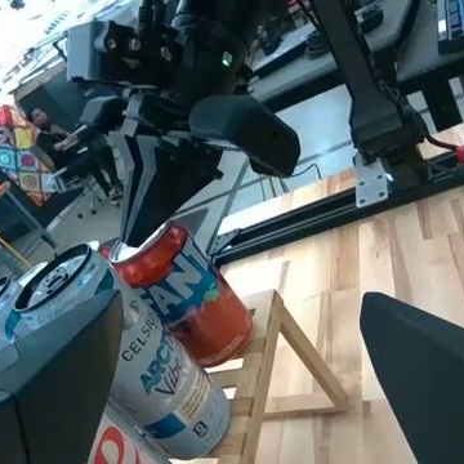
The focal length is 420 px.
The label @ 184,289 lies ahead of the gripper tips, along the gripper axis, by 6.7 inches.
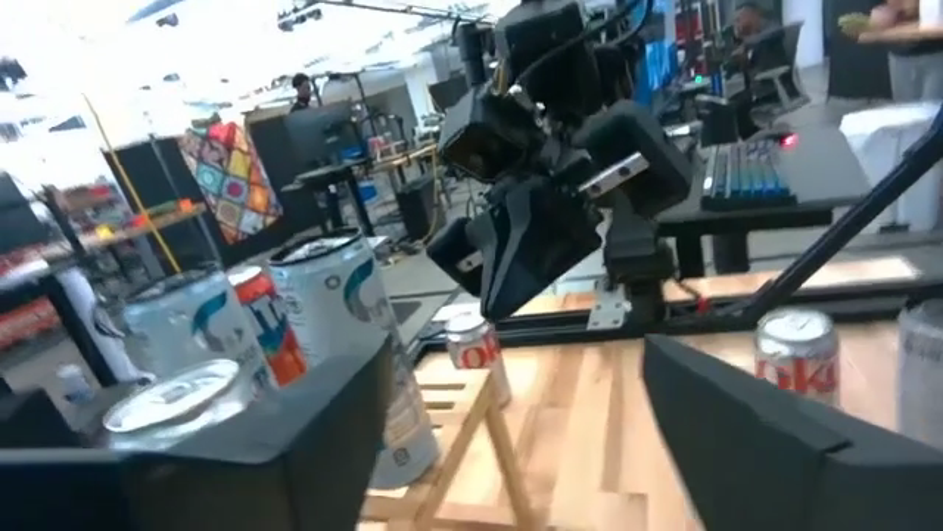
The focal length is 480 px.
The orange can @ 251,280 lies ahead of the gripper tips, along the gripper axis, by 10.5 inches.
